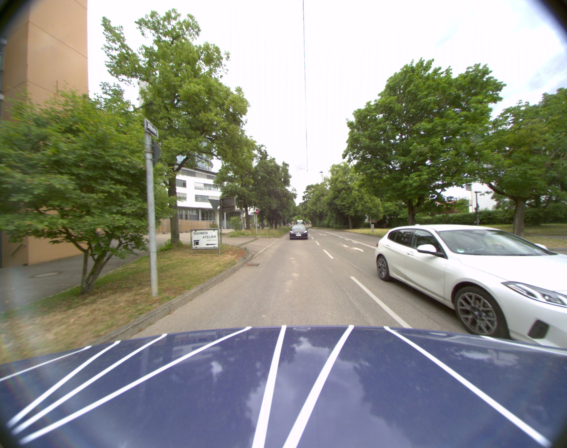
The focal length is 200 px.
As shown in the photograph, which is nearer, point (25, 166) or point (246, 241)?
point (25, 166)

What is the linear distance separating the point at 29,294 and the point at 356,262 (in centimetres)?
1038

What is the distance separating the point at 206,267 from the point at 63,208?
4.17 m

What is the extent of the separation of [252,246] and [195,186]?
4849 cm

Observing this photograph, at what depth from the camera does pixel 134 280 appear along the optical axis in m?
5.58

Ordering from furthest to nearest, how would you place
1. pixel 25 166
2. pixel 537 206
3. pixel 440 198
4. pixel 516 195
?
pixel 537 206, pixel 440 198, pixel 516 195, pixel 25 166

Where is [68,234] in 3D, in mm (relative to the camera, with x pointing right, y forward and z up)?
(-3566, 3280, -131)

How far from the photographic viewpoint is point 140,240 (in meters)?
4.24

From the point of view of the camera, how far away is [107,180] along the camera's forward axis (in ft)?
11.9

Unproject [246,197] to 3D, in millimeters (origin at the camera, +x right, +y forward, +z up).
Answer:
(-4090, 21577, 3141)

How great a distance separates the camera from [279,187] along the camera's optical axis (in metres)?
28.7

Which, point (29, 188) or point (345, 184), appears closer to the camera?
point (29, 188)

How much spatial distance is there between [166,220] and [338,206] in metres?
33.6

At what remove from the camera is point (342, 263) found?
8.31m

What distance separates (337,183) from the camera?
35804mm

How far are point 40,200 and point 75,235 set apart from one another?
669mm

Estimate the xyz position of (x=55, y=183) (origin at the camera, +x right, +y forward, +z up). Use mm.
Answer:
(-4015, 3496, 749)

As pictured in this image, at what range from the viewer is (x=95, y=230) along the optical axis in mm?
3336

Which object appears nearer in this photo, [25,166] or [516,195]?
[25,166]

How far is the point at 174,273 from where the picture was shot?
6.07 m

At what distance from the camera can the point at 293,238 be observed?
73.8 ft

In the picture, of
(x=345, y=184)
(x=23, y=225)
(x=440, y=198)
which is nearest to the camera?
(x=23, y=225)

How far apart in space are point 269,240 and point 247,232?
3.17 meters
